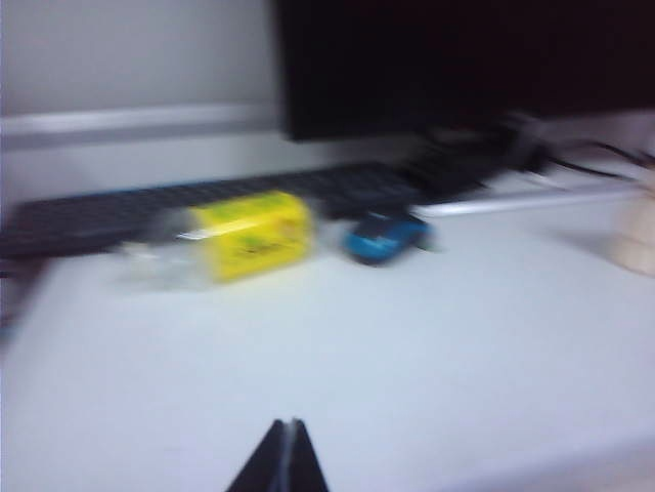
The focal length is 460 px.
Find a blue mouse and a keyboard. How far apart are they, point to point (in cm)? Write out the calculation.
Blue mouse: at (383, 235), depth: about 40.9 cm
Keyboard: at (80, 224), depth: about 46.4 cm
Difference across the image: about 29.6 cm
Depth difference = 46.4 - 40.9 = 5.5 cm
Straight-line distance = sqrt(difference across the image^2 + depth difference^2) = sqrt(29.6^2 + 5.5^2) = 30.1 cm
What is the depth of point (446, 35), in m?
0.482
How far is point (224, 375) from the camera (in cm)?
29.5
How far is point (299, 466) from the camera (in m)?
0.081
